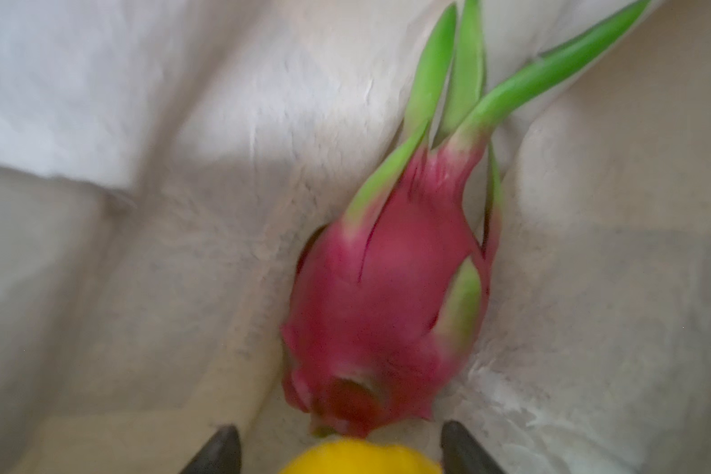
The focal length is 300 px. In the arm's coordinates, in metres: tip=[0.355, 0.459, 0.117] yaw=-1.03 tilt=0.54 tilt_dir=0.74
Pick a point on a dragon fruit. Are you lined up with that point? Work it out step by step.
Dragon fruit: pixel (388, 300)
Spot straight below the gripper: (338, 439)
Error right in the image: about 0.017 m
Error up in the image: about 0.040 m
Image right, in the arm's axes = (cos(yaw), sin(yaw)) = (cos(-1.03), sin(-1.03)) = (0.515, -0.857)
Image up, in the arm's axes = (-sin(yaw), cos(yaw)) = (0.857, 0.515)
Move = error right * image right + error up * image up = 0.017 * (0.515, -0.857) + 0.040 * (0.857, 0.515) = (0.043, 0.006) m
Goal = tip + move = (0.355, 0.459) + (0.043, 0.006) = (0.398, 0.465) m
Distance to move = sqrt(0.043^2 + 0.006^2) = 0.043 m
Lined up (within 0.02 m)? 0.043 >= 0.02, so no
